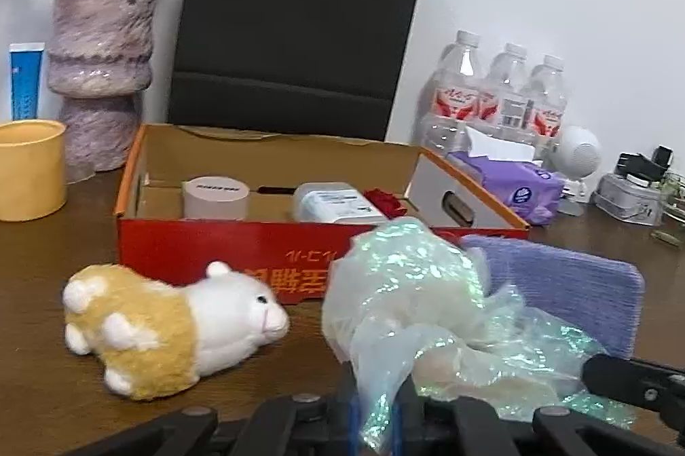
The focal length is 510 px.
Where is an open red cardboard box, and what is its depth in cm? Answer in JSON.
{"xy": [217, 250], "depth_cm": 32.7}
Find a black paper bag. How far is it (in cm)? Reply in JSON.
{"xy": [298, 25], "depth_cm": 50.1}
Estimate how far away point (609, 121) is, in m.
0.782
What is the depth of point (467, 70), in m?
0.646
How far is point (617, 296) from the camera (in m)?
0.211
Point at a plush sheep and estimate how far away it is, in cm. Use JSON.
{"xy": [163, 324], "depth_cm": 24.1}
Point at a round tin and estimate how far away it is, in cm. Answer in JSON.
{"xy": [215, 199], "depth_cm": 39.5}
